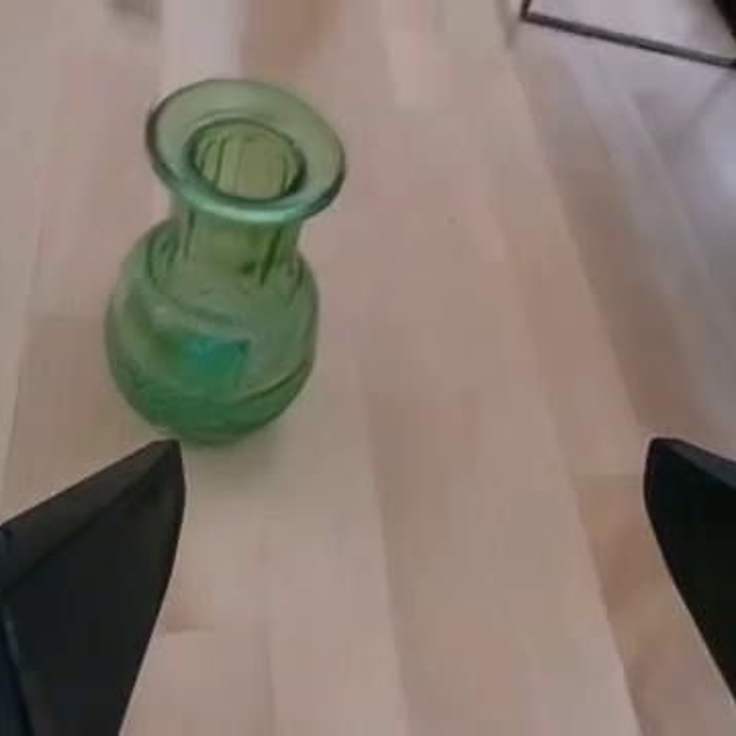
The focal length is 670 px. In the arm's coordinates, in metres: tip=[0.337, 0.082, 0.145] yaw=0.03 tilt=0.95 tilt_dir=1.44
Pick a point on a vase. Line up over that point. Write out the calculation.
Vase: pixel (219, 287)
Spot straight below the gripper: (276, 643)
Gap right in the picture ≈ -0.035 m
Gap up in the picture ≈ 0.078 m
Picture right, in the arm's axes = (cos(yaw), sin(yaw)) = (cos(0.03), sin(0.03)) = (1.000, 0.030)
Picture up, in the arm's axes = (-sin(yaw), cos(yaw)) = (-0.030, 1.000)
Move = gap right × picture right + gap up × picture up = -0.035 × (1.000, 0.030) + 0.078 × (-0.030, 1.000) = (-0.037, 0.077) m
New position = tip + move = (0.337, 0.082) + (-0.037, 0.077) = (0.300, 0.159) m
Distance to move = √((-0.037)² + 0.077²) = 0.085 m
Lined up already (within 0.02 m)? 0.085 ≥ 0.02, so no
